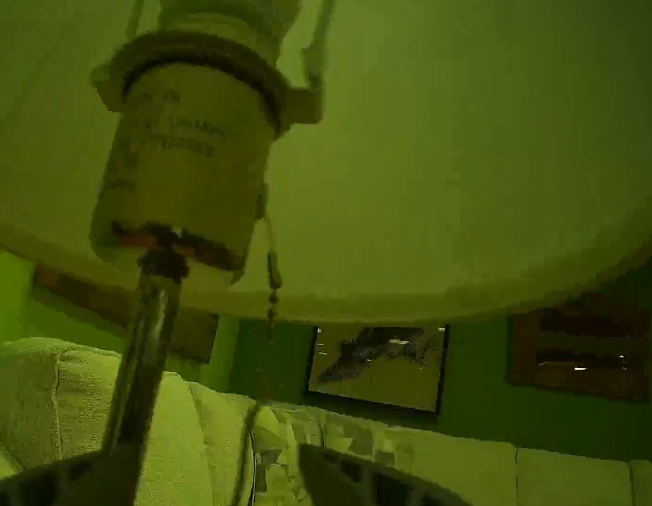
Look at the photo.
Camera-to-spot at (372,371) range in feet?
Answer:
It's 8.9 feet away.
Would you say the spot at (557,416) is behind the spot at (27,450), depth-wise, from the camera's view? Answer yes or no.
Answer:
yes
How much is the distance from the spot at (10,355) to the spot at (27,450) in feet?
Answer:
Roughly 0.4 feet.
